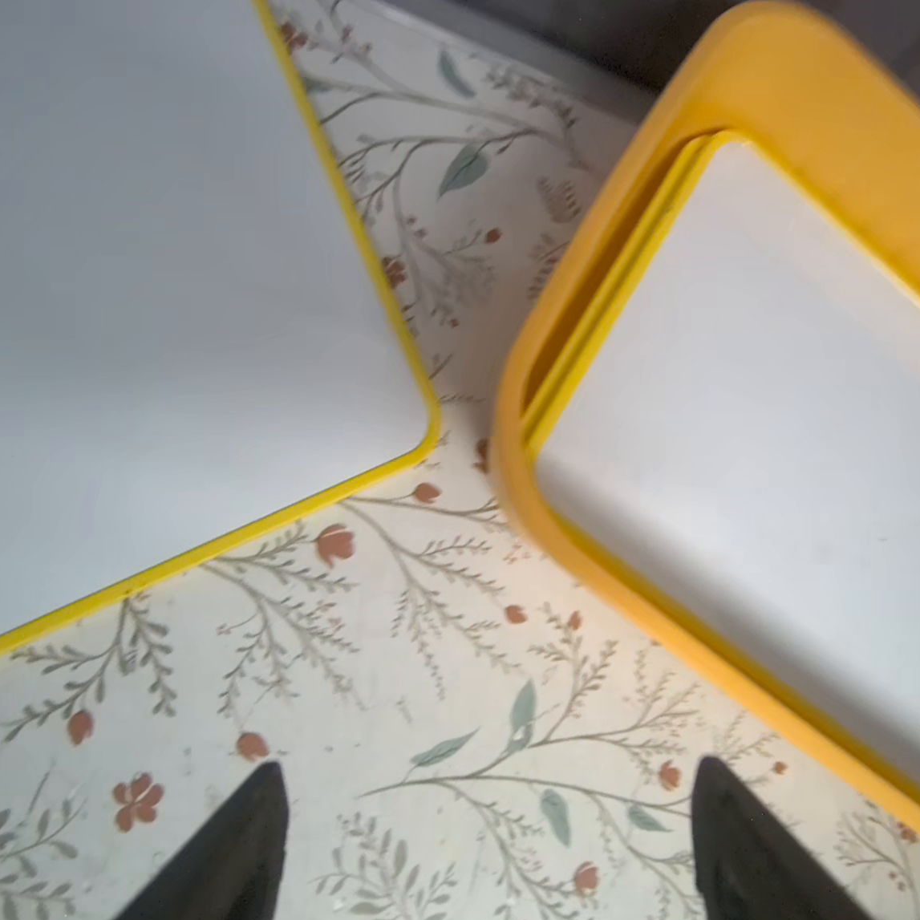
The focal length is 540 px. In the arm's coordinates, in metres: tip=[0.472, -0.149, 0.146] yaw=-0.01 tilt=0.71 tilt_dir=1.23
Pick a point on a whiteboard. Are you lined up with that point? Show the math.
Whiteboard: pixel (71, 352)
Where the gripper would land if lowered vertically: (399, 678)
Offset right in the picture ~ -0.125 m
Offset up in the picture ~ 0.114 m
Picture right, in the arm's axes = (cos(yaw), sin(yaw)) = (cos(-0.01), sin(-0.01)) = (1.000, -0.010)
Picture up, in the arm's axes = (-sin(yaw), cos(yaw)) = (0.010, 1.000)
Move = offset right * picture right + offset up * picture up = -0.125 * (1.000, -0.010) + 0.114 * (0.010, 1.000) = (-0.124, 0.115) m
Target = tip + move = (0.472, -0.149) + (-0.124, 0.115) = (0.348, -0.034) m
Distance to move = sqrt((-0.124)**2 + 0.115**2) = 0.169 m
Lined up (within 0.02 m)? 0.169 >= 0.02, so no
